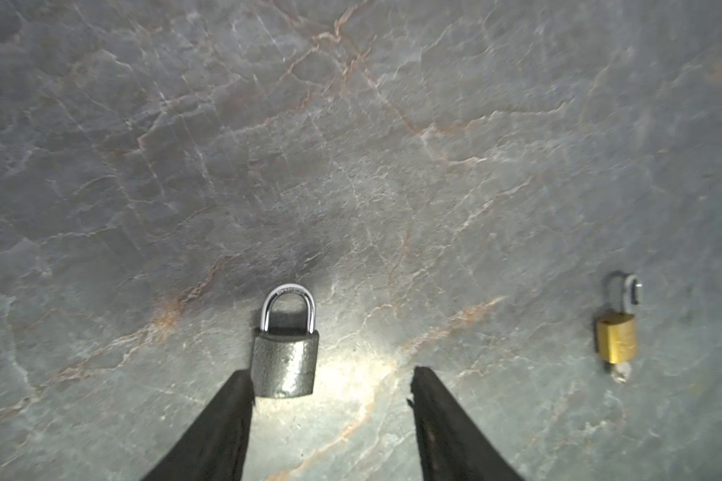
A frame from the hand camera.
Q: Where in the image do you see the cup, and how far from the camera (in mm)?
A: Cup not visible.
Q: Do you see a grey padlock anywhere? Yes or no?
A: Yes.
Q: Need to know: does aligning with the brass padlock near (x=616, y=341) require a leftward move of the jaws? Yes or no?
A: No.
